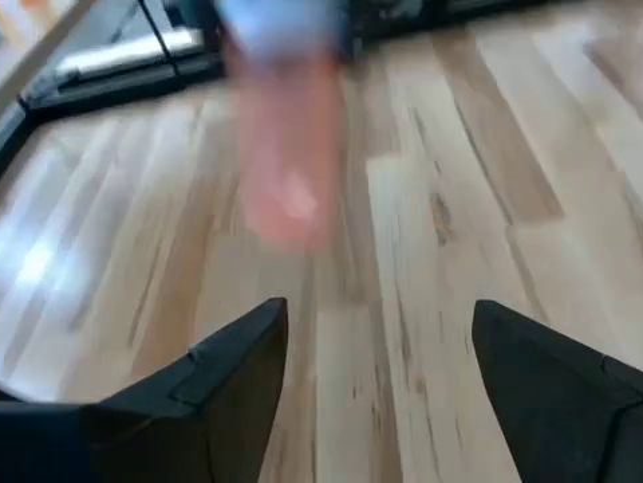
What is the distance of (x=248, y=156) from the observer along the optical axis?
416 millimetres

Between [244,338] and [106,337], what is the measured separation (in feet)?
0.911

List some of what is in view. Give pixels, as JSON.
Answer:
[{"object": "blurred pink bottle", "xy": [283, 148]}]

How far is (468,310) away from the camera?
0.257 m

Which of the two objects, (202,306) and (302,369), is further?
(202,306)

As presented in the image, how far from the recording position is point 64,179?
470 mm

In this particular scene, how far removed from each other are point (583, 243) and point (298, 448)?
0.700 feet

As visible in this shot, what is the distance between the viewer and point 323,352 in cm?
26.5

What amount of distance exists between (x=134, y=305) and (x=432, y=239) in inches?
8.77

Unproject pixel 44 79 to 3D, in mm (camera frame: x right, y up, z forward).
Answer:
(-362, 212, 591)

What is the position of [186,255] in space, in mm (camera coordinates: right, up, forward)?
(-106, -11, 350)

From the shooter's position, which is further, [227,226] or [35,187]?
[35,187]

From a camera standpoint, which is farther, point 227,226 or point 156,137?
point 156,137

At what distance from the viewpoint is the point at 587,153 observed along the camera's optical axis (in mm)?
314

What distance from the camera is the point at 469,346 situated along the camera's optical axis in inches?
9.57

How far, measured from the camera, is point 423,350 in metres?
0.249

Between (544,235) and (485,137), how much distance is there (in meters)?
0.112

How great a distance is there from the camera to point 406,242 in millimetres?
303
